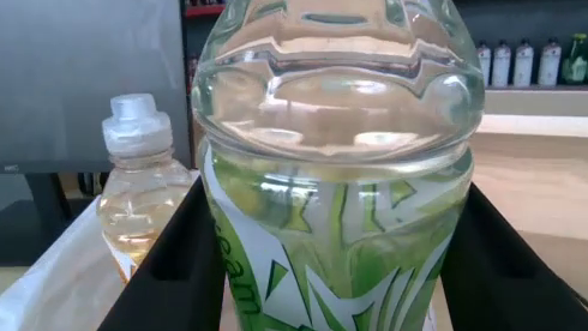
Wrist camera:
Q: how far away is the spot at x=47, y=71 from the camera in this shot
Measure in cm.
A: 49.8 centimetres.
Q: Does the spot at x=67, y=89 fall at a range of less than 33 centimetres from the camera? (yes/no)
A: No.
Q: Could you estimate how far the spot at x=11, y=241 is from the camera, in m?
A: 0.544 metres.
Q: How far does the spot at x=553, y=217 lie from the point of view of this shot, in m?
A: 0.462 metres.
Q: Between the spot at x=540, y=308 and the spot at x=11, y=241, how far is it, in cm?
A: 64.5 centimetres.
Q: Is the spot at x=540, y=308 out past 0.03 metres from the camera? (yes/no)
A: Yes.
